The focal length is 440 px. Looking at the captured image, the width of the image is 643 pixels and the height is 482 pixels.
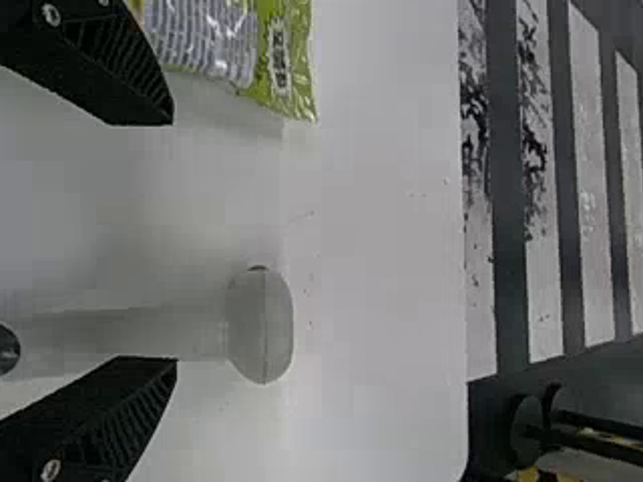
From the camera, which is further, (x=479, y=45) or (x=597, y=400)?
(x=597, y=400)

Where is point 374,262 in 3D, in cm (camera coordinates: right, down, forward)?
(4.8, 1.9, 39.3)

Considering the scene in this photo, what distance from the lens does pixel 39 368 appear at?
9.19 inches

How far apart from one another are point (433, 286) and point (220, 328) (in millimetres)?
235

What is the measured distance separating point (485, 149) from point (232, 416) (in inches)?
77.14

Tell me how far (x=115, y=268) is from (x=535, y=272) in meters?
2.33

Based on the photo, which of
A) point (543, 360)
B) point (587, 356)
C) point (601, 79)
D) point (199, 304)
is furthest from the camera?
point (601, 79)

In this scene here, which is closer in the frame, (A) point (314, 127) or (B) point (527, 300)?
(A) point (314, 127)

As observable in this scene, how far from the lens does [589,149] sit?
2874 millimetres

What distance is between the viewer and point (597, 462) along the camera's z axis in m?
2.00

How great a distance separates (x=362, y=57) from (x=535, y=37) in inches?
100.75

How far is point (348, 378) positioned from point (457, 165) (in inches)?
10.53

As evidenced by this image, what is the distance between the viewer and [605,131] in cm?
309.9

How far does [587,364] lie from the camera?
2615 millimetres

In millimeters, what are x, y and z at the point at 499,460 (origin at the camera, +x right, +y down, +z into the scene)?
(785, 973, 1893)

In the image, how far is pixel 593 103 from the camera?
117.79 inches

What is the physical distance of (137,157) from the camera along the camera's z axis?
27.0 cm

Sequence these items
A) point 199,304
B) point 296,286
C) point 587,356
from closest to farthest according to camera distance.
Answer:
1. point 199,304
2. point 296,286
3. point 587,356

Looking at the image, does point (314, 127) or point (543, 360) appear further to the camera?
point (543, 360)

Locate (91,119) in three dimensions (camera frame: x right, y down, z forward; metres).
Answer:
(-0.133, -0.071, 0.256)

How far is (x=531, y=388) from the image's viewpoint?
2127 millimetres

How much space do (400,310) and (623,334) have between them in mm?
3455

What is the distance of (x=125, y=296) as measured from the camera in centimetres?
26.2
